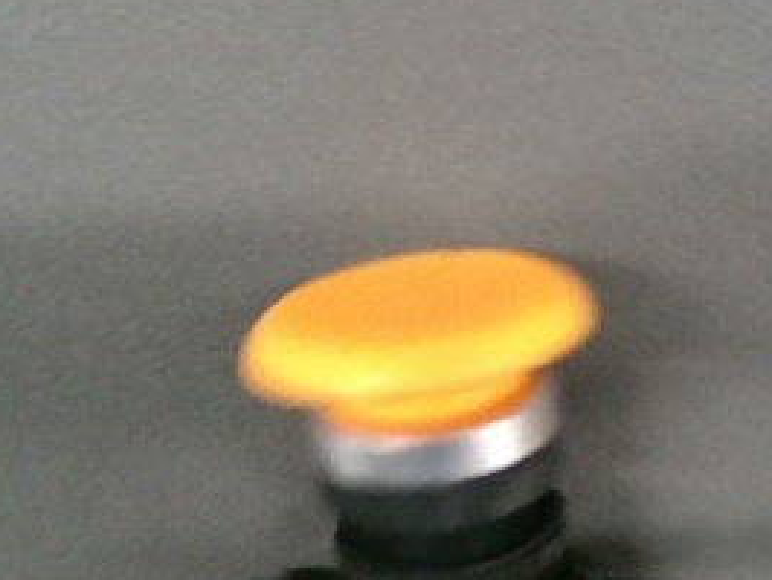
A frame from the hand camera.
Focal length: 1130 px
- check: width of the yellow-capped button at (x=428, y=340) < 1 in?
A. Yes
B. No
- B
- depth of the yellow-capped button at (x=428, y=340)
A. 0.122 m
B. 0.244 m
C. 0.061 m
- A
